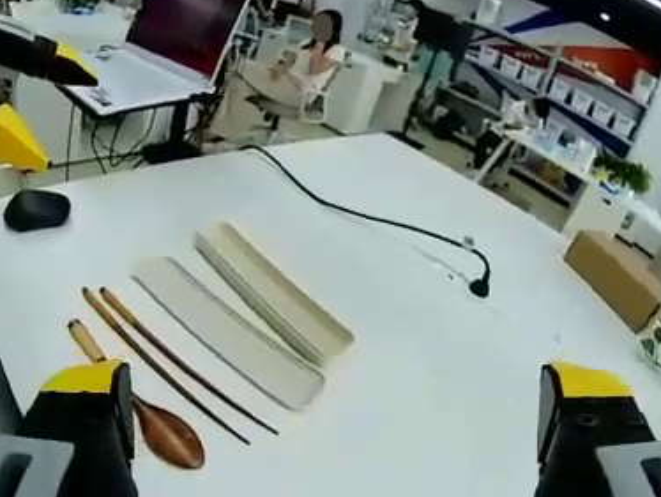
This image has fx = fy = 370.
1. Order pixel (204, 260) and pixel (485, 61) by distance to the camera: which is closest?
That's pixel (204, 260).
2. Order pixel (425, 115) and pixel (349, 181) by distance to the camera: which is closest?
That's pixel (349, 181).
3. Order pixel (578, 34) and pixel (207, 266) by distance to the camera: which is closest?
That's pixel (207, 266).
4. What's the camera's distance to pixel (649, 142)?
Its depth is about 3.24 m.
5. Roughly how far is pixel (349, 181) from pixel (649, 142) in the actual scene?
I'd say 4.75 m.
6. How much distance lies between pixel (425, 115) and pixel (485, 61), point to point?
I'd say 1.25 m.
